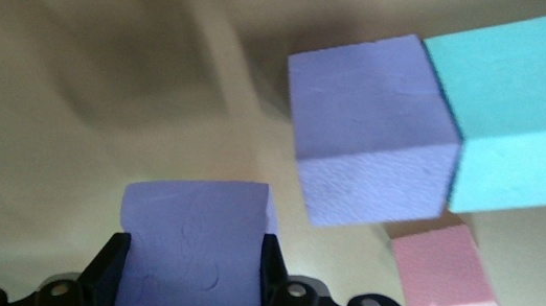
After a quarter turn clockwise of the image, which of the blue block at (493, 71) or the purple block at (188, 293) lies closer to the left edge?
the purple block
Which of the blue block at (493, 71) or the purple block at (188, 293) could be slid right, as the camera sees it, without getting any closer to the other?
the blue block
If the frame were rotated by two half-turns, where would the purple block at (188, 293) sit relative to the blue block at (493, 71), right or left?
left
